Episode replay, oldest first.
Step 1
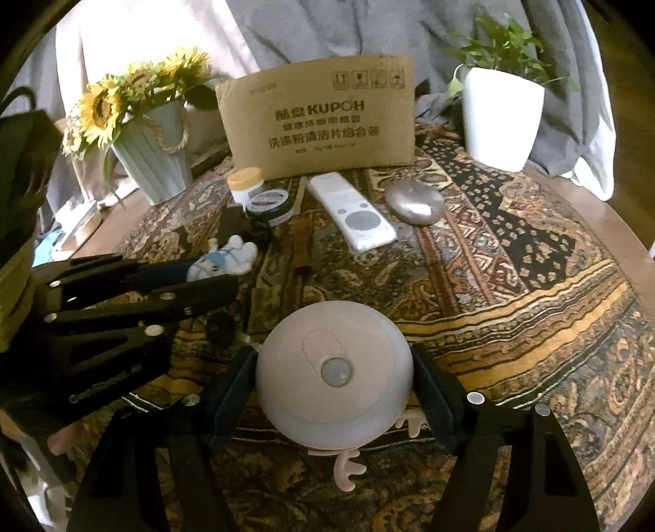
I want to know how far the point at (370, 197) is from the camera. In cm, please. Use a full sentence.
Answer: The photo places the point at (370, 197) at a depth of 24.9 centimetres.
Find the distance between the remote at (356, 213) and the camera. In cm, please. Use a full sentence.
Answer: The remote at (356, 213) has a depth from the camera of 21.0 centimetres.
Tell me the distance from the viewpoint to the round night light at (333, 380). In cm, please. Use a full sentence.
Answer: In this image, the depth of the round night light at (333, 380) is roughly 8.2 centimetres.
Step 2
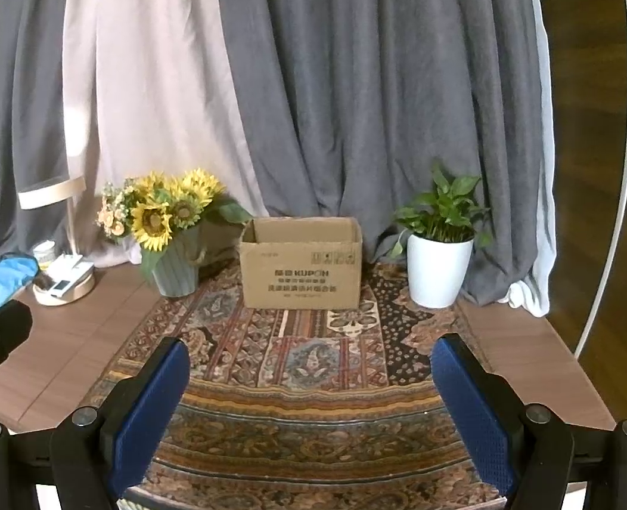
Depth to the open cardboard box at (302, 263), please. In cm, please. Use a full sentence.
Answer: The z-distance from the camera to the open cardboard box at (302, 263) is 68.6 centimetres.
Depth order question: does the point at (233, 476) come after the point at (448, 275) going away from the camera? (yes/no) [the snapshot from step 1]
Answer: no
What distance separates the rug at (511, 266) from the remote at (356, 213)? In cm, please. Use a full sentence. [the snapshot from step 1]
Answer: Between the rug at (511, 266) and the remote at (356, 213), the distance is 13.8 centimetres.
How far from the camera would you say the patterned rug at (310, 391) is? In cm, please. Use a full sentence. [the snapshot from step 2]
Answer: Measured from the camera, the patterned rug at (310, 391) is 52.3 centimetres away.
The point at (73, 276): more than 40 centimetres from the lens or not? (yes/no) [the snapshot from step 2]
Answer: yes
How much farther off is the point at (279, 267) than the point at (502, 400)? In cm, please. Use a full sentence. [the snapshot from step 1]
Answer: The point at (279, 267) is more remote from the camera than the point at (502, 400) by 9.0 centimetres.
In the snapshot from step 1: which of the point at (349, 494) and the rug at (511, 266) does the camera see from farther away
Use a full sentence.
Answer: Comparing how far the point at (349, 494) and the rug at (511, 266) are from the camera, the farther is the rug at (511, 266).
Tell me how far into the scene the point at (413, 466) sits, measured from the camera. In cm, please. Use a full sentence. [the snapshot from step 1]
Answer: The depth of the point at (413, 466) is 8.8 centimetres.
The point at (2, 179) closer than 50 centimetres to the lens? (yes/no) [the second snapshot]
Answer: no
